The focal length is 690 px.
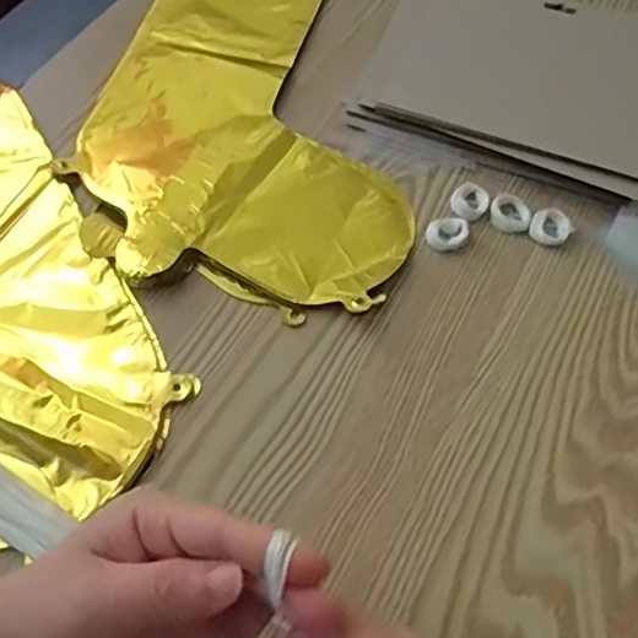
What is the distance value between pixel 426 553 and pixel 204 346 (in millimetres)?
165

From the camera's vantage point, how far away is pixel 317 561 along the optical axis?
233 millimetres

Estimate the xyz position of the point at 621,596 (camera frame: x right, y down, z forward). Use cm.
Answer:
(14.1, 12.9, 34.4)

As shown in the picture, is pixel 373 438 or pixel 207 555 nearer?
pixel 207 555

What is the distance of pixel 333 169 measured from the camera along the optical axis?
473mm

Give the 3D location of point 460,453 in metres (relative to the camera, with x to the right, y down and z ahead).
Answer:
(0.075, 0.070, 0.377)

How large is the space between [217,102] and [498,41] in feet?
0.75

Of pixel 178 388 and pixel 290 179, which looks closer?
pixel 178 388

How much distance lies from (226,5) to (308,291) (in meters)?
0.30

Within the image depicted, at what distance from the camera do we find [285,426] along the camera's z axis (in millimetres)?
383

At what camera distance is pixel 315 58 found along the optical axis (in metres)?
0.53

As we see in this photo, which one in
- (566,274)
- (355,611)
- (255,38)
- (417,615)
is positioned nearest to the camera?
(355,611)

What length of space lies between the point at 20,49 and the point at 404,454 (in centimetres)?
49.4

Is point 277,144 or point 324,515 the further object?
point 277,144

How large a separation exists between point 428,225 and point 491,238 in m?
0.04

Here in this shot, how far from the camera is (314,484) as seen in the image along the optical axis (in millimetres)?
367

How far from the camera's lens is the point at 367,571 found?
346 mm

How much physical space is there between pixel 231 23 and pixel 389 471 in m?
0.39

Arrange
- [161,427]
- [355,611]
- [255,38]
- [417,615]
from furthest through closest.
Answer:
[255,38] → [161,427] → [417,615] → [355,611]

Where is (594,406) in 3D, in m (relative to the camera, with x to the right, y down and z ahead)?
(0.150, 0.047, 0.392)

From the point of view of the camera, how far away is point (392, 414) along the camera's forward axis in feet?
1.27

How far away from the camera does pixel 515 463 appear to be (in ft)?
1.23

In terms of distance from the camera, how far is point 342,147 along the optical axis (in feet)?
1.60
